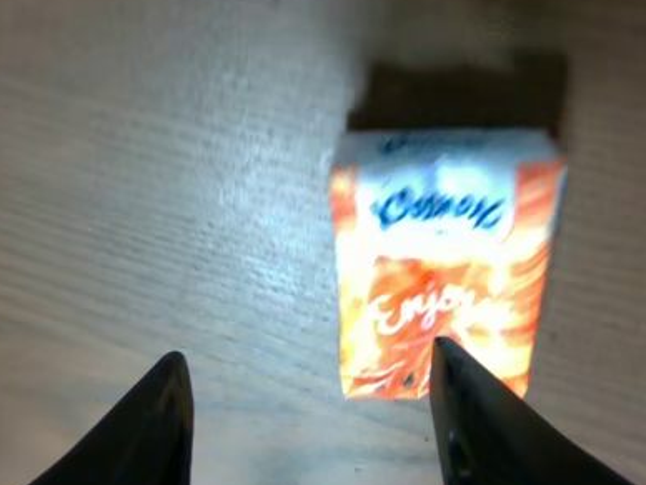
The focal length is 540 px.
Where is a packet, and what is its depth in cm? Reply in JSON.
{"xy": [443, 194], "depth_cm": 12.6}
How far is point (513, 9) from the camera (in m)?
0.130
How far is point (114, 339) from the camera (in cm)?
20.6
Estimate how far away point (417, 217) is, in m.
0.128
